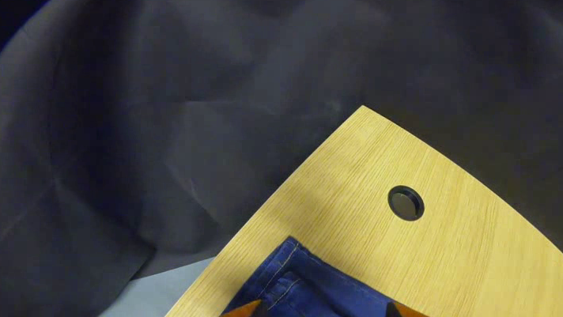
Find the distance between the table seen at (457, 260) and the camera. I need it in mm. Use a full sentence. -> The camera is separated from the table seen at (457, 260) by 198 mm.
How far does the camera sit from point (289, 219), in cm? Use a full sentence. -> The distance from the camera to point (289, 219) is 22.2 cm.
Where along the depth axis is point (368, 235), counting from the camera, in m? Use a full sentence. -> Point (368, 235) is at a depth of 0.215 m.
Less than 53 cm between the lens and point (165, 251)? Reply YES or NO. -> NO.
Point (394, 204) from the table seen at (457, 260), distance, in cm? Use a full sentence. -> The estimated distance from the table seen at (457, 260) to point (394, 204) is 10.2 cm.
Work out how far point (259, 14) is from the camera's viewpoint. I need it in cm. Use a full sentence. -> Point (259, 14) appears at a camera distance of 31.2 cm.
